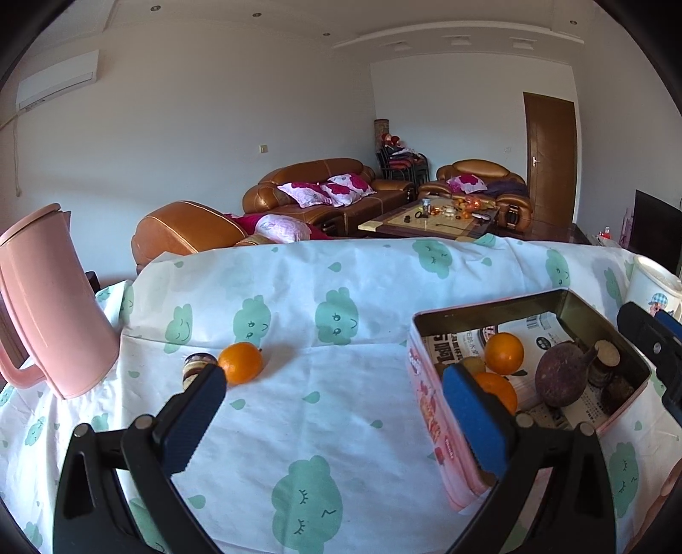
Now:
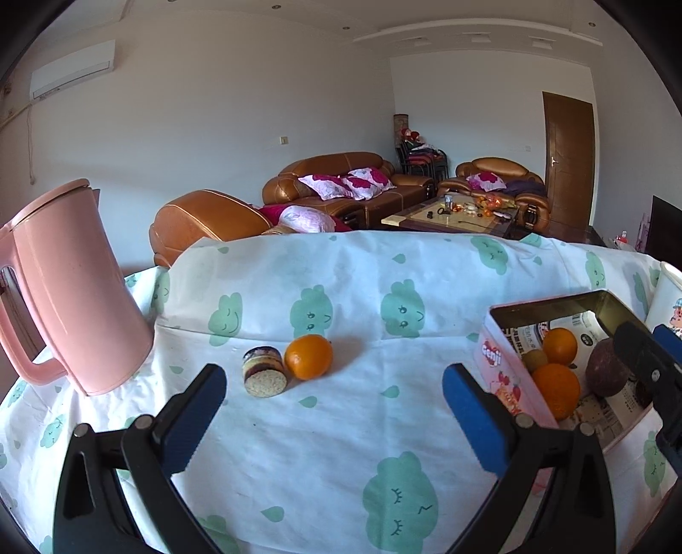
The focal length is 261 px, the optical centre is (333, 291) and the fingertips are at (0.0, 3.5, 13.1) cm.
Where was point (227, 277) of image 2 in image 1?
[180, 289]
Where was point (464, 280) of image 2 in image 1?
[402, 286]
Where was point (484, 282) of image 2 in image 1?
[424, 287]
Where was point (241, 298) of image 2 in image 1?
[191, 309]
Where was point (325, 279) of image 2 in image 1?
[265, 289]
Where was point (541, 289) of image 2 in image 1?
[490, 292]
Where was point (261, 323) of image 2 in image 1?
[208, 332]
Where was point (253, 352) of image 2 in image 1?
[191, 358]
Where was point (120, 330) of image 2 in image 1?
[90, 339]
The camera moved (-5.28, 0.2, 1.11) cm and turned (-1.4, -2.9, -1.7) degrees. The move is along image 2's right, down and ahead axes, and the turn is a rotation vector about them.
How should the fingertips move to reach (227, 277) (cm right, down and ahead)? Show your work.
Same point in image 1: (180, 289)
Lens distortion: too large to triangulate
Depth by eye ≈ 28.3 cm
Right of the camera ≈ -12.2 cm
Down from the camera ≈ -1.7 cm
From the fingertips = (right, down, depth) - fingertips = (-12.2, -1.7, 28.3) - (0.0, 3.5, 13.1) = (-12.2, -5.2, 15.2) cm
If I closed now, would that point be between the fingertips? no
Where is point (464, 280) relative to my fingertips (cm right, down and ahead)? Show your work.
Same point in image 1: (402, 286)
Lens distortion: too large to triangulate
Depth by eye ≈ 25.0 cm
Right of the camera ≈ 13.7 cm
Down from the camera ≈ -1.2 cm
From the fingertips = (right, down, depth) - fingertips = (13.7, -1.2, 25.0) - (0.0, 3.5, 13.1) = (13.7, -4.7, 11.9) cm
If I closed now, would that point be between the fingertips? no
